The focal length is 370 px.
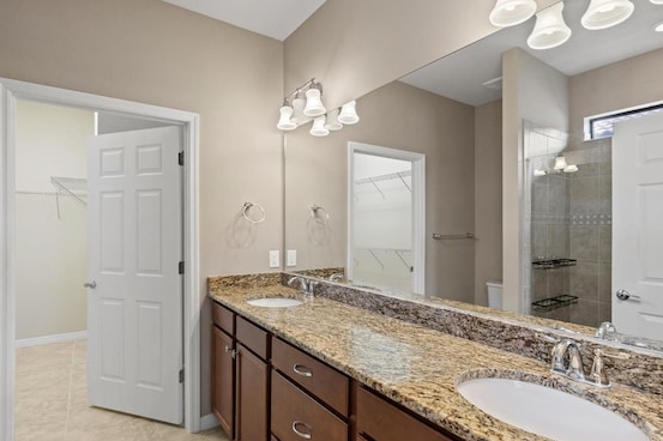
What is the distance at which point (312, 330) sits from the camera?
1.57 m

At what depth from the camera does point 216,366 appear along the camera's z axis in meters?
2.37

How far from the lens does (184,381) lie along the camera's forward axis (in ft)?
7.99

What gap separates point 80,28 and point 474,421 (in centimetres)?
262

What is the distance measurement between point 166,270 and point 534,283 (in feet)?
7.07

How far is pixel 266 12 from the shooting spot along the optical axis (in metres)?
2.48

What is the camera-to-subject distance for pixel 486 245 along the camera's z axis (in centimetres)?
147

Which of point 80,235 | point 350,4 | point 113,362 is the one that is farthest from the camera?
point 80,235

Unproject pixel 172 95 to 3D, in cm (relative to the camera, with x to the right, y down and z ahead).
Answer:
(-101, -79, 237)

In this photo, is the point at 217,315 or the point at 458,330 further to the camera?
the point at 217,315

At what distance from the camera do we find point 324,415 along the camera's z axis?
1287 millimetres

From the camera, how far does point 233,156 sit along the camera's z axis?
2583 mm

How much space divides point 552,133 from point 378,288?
3.67 feet

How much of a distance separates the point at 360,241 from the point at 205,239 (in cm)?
104

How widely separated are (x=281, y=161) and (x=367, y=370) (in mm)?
1967

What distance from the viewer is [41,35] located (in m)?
1.99

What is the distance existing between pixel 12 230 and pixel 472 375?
2.23 meters

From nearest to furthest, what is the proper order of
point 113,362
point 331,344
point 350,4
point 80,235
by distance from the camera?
1. point 331,344
2. point 350,4
3. point 113,362
4. point 80,235

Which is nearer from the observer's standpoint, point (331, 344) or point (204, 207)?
point (331, 344)

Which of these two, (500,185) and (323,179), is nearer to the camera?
(500,185)

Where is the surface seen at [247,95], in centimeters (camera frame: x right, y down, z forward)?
(-60, -89, 266)

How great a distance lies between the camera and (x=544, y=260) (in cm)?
127

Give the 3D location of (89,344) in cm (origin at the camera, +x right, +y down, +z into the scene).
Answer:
(-175, 90, 268)
